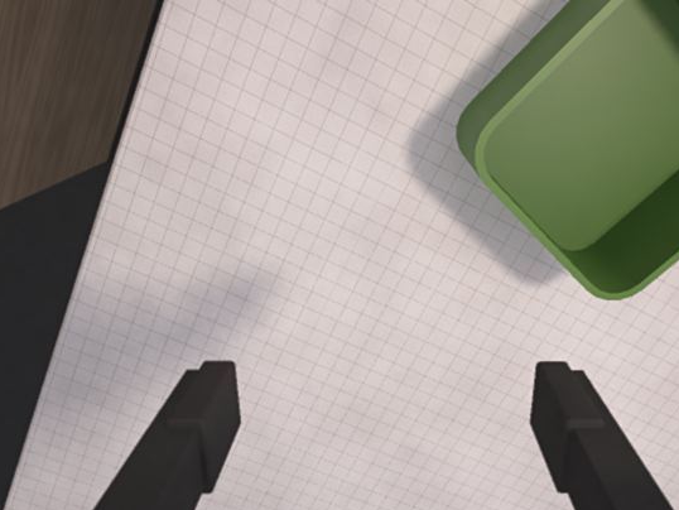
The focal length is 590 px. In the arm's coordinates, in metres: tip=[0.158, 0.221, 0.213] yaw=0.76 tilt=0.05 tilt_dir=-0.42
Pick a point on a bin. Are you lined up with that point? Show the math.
Bin: pixel (637, 130)
Going straight down, the gripper lands at: (380, 187)
Offset right in the image ≈ 0.131 m
Offset up in the image ≈ 0.030 m
Image right, in the arm's axes = (cos(yaw), sin(yaw)) = (cos(0.76), sin(0.76)) = (0.725, 0.689)
Image up, in the arm's axes = (-sin(yaw), cos(yaw)) = (-0.689, 0.725)
Move = offset right × image right + offset up × image up = 0.131 × (0.725, 0.689) + 0.030 × (-0.689, 0.725) = (0.074, 0.112) m
Target = tip + move = (0.158, 0.221) + (0.074, 0.112) = (0.232, 0.333) m
Distance to move = √(0.074² + 0.112²) = 0.134 m
Lined up (within 0.02 m)? 0.134 ≥ 0.02, so no
